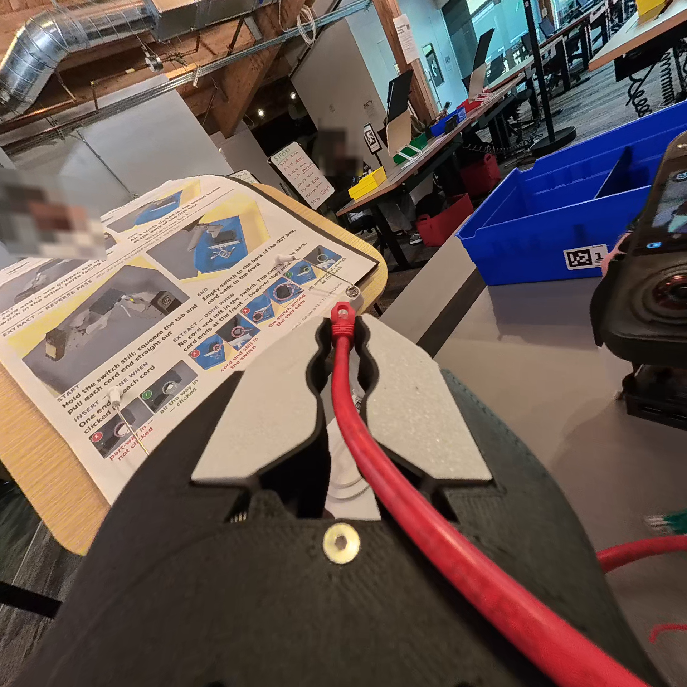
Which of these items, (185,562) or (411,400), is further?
(411,400)

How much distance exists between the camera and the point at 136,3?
2.237 meters

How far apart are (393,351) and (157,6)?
370.3cm

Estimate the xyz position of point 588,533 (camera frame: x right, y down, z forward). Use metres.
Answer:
(0.163, 0.126, 0.192)

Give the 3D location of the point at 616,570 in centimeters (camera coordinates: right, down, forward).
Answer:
(16.4, 13.6, 17.3)

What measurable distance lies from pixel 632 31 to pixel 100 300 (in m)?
2.035

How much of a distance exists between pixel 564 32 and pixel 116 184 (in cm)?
576.4

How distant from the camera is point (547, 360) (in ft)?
1.002

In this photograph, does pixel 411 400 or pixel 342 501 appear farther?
pixel 342 501

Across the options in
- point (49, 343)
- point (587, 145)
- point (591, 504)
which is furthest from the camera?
point (587, 145)

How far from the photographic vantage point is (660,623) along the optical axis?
152 millimetres

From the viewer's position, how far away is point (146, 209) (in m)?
0.357

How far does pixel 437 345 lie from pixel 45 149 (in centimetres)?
479.2

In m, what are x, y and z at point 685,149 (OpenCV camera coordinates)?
(0.146, -0.083, 0.123)

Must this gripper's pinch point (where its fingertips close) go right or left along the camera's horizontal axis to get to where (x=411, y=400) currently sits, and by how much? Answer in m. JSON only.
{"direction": "right", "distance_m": 0.019}

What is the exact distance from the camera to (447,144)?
2480 mm

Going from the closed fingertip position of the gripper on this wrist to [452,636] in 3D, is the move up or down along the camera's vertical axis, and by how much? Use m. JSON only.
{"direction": "down", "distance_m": 0.051}

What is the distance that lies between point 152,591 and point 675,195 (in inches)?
8.03

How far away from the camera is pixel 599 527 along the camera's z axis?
0.191 m

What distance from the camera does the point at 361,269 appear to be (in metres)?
0.287

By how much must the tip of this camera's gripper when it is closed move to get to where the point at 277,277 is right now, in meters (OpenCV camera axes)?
(-0.065, -0.055, 0.142)

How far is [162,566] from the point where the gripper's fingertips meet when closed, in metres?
0.111

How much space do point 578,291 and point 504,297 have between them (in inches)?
3.39

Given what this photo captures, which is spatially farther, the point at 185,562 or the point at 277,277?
the point at 277,277

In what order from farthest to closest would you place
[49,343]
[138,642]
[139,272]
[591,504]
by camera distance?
[139,272]
[49,343]
[591,504]
[138,642]

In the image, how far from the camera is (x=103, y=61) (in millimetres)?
2958

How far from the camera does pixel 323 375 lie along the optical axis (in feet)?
0.350
